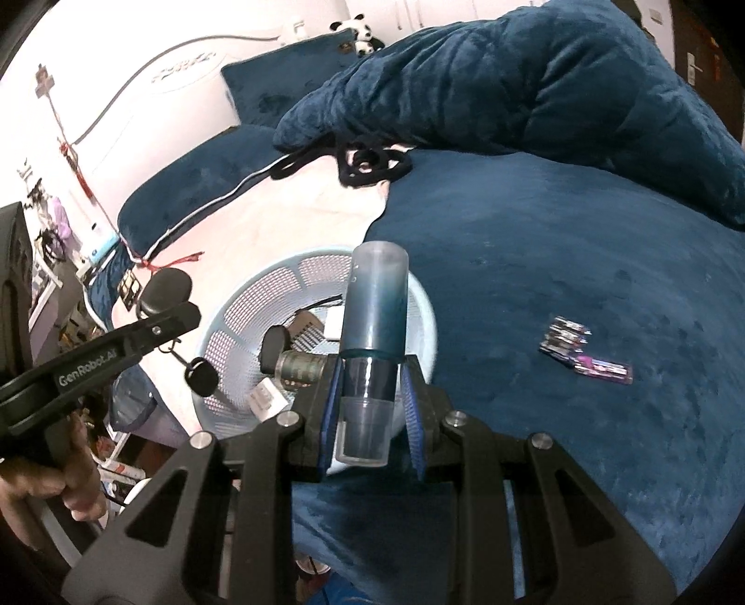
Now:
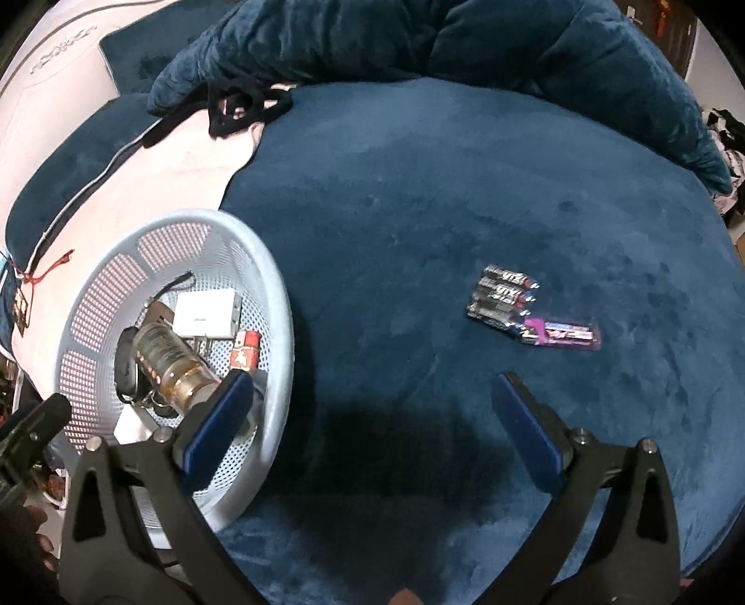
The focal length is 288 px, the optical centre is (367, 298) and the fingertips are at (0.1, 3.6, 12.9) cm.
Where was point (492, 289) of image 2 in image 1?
[558, 332]
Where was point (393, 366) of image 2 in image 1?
[486, 377]
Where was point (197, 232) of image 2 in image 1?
[353, 265]
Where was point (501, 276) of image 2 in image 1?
[566, 324]
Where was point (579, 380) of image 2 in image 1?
[613, 404]
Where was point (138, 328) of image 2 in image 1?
[286, 328]
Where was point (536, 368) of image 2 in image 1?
[583, 391]
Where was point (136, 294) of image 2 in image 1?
[287, 301]
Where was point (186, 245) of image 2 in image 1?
[343, 273]
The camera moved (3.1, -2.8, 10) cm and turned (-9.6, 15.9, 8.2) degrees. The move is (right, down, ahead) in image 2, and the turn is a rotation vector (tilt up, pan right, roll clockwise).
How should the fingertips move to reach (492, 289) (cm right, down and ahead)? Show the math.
Same point in image 1: (558, 332)
Lens distortion: too large to triangulate
Estimated depth ≈ 21.0 cm
Right of the camera ≈ 9.7 cm
Down from the camera ≈ -0.7 cm
Offset = (right, down, depth) - fingertips = (9.7, -0.7, 21.0) - (0.1, 3.6, 12.9) = (9.6, -4.3, 8.1) cm
Between the fingers? no
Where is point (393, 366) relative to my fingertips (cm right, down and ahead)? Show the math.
Same point in image 1: (486, 377)
Lens distortion: too large to triangulate
Estimated depth ≈ 20.0 cm
Right of the camera = (x - centre x) * depth / focal length = (393 - 367) * 20.0 / 288 = 1.8 cm
Down from the camera = (y - centre y) * depth / focal length = (366 - 298) * 20.0 / 288 = 4.7 cm
Offset = (right, down, depth) - fingertips = (1.8, 4.7, 20.0) - (0.1, 3.6, 12.9) = (1.7, 1.1, 7.1) cm
Between the fingers? no
